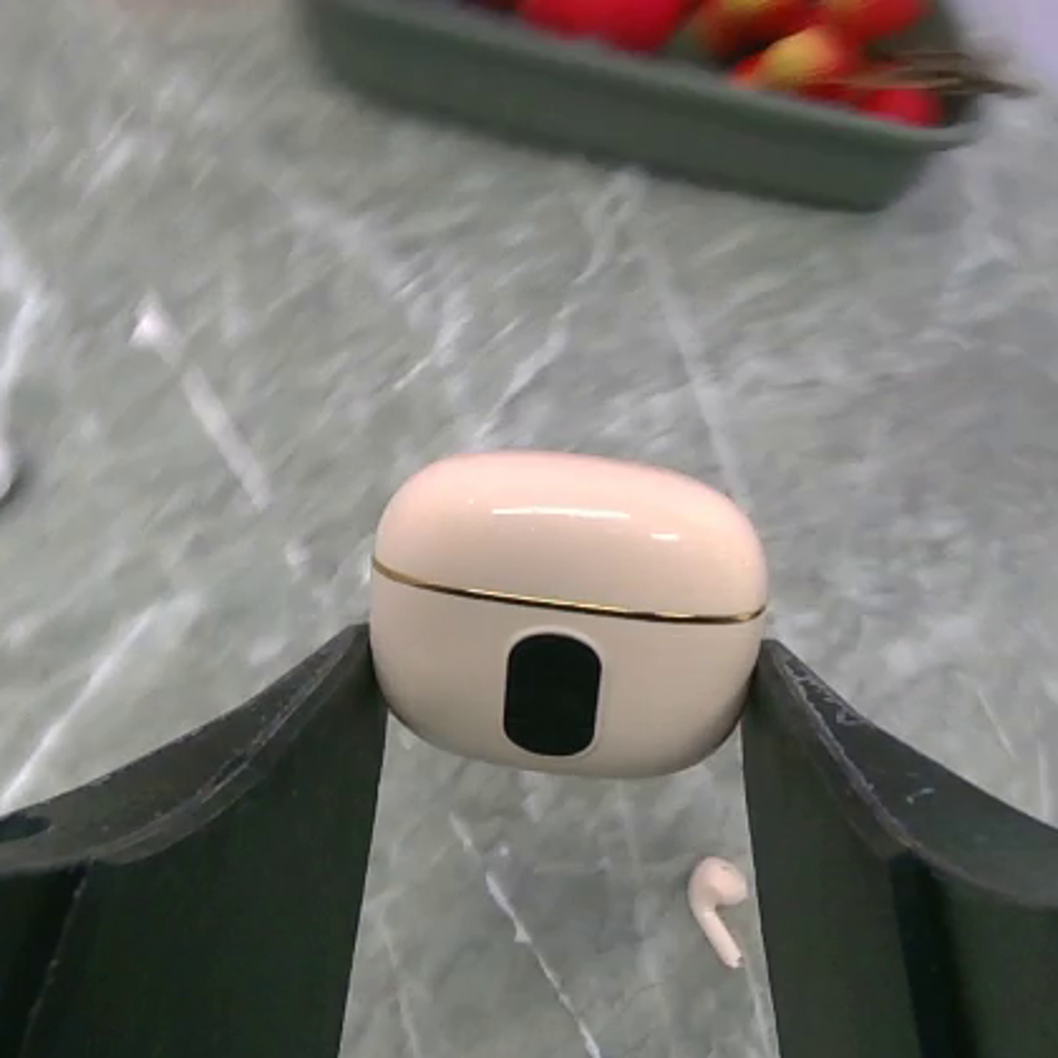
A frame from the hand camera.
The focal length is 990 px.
Edge to edge, how wide is the beige charging case at (568, 603)? I need it in meters. Round it. Leave out the unit.
Answer:
0.05
What size is the lid at (633, 540) along its longest edge? I need it in meters. Round it. Leave out the unit.
Answer:
0.05
Identify the one closer to the camera: the white earbud at (719, 885) or the lid at (633, 540).
Answer:
lid
